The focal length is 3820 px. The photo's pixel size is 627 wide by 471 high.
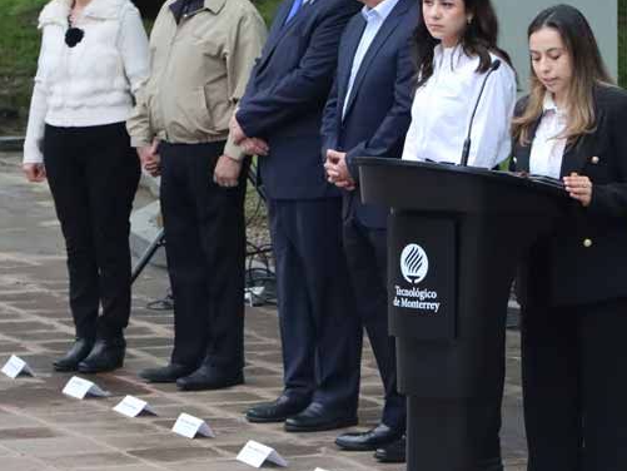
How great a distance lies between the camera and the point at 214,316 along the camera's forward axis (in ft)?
56.2

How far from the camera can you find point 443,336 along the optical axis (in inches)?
459

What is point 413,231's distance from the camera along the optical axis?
11.7 m

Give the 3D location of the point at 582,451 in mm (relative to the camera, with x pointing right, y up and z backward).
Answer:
(889, -713, -12611)

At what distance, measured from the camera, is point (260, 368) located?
1805 cm

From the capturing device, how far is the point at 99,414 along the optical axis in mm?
16077

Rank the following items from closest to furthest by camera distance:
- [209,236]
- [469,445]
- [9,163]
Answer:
1. [469,445]
2. [209,236]
3. [9,163]

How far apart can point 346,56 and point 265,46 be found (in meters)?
1.29

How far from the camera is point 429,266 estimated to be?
1166 centimetres

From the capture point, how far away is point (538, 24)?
12326mm

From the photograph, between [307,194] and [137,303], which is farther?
[137,303]

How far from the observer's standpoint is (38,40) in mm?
38365

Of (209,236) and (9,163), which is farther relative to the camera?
(9,163)

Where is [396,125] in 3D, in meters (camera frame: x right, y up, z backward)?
(0.31, 0.40, -14.12)

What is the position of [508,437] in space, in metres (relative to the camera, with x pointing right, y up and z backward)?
(0.80, -0.83, -15.65)

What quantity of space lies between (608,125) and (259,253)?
986 centimetres

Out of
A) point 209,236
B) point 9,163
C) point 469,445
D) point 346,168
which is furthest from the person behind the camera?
point 9,163

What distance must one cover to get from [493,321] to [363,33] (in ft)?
10.2

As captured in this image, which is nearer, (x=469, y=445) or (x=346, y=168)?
(x=469, y=445)

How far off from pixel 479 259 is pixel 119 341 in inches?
254

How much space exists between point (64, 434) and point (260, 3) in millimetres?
23306

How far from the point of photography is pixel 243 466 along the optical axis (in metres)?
14.4

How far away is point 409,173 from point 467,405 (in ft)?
2.51
